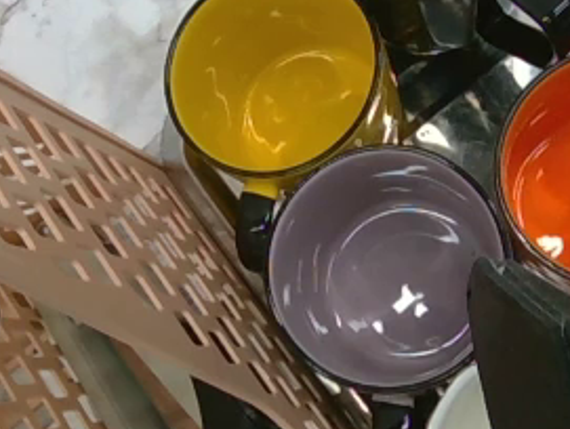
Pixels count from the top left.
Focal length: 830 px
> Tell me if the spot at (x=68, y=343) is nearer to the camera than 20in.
yes
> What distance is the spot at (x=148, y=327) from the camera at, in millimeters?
Roughly 233mm.
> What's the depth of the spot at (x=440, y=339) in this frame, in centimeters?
35.8cm.
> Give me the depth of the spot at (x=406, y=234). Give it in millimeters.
Roughly 372mm from the viewpoint.
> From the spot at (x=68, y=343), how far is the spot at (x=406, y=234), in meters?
They're about 0.159m apart.
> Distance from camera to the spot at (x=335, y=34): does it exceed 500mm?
no
